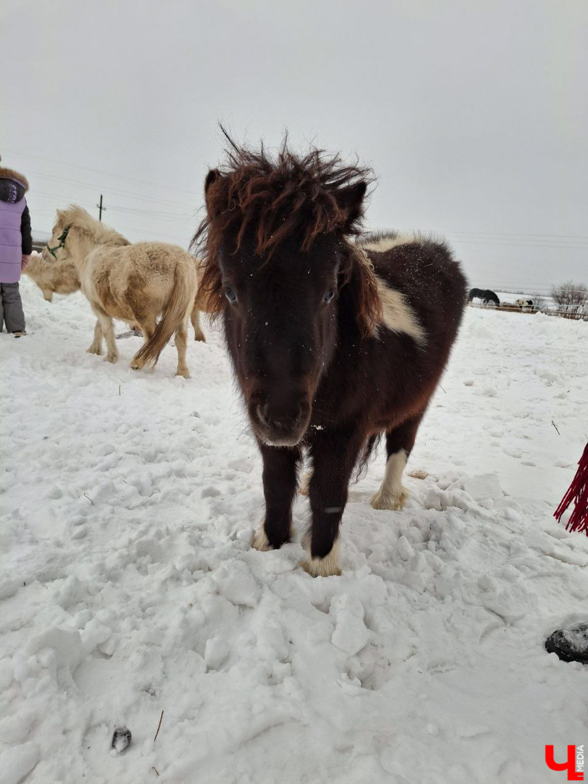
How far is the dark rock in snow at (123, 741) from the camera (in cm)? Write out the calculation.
Edges: (120, 726), (120, 753)
Physical size ≈ 3.6 cm
Size in pixels = 753 - 726 = 27 px
Focal length ≈ 530 px
Distance from the camera = focal length · physical size / size in pixels = 530 · 3.6 / 27 = 70.7 cm
